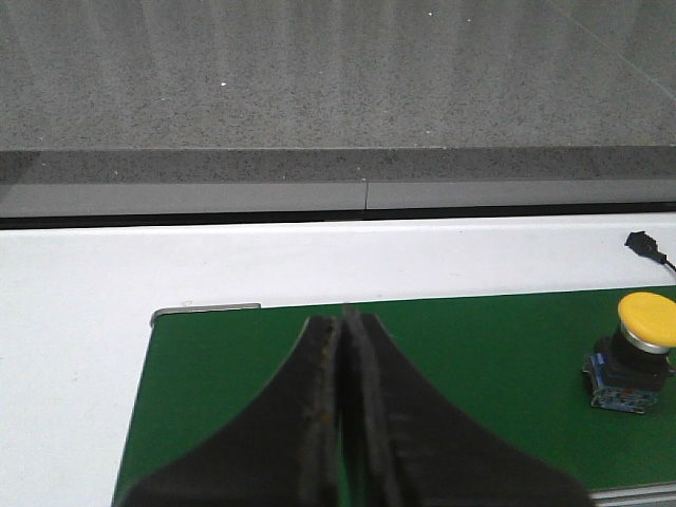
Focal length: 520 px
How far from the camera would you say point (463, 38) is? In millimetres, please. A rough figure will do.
764 mm
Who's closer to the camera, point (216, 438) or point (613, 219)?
point (216, 438)
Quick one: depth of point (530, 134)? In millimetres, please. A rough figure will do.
549 mm
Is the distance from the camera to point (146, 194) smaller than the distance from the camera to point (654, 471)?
no
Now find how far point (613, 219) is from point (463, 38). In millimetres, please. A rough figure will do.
342 mm
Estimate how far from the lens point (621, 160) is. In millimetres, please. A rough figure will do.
548 mm
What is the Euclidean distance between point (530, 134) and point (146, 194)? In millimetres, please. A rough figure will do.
410 mm
